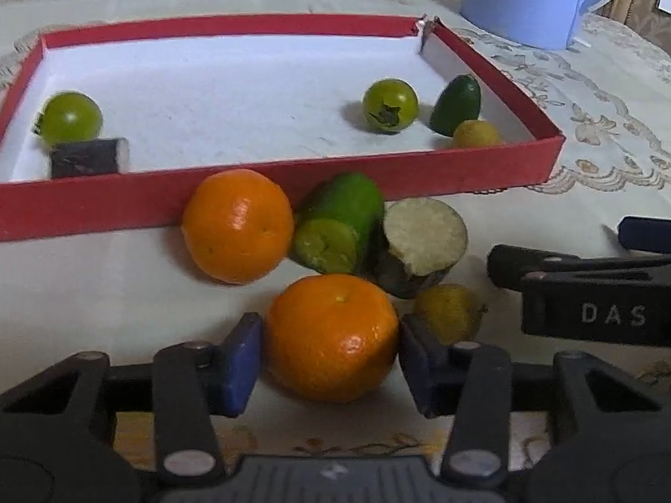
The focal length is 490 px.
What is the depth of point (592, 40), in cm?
60.7
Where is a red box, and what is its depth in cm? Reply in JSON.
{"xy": [14, 208], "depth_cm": 17.4}
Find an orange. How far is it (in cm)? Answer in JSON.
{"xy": [330, 332], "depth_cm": 13.4}
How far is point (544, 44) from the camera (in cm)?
52.1
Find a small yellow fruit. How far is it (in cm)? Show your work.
Pixel: (475, 132)
Opposite edges: (453, 133), (499, 133)
Span in pixels = 499 - 453 = 46 px
Actual span ≈ 2.6 cm
Depth = focal length × actual span / span in pixels = 490 × 2.6 / 46 = 27.7 cm
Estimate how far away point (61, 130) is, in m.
0.220
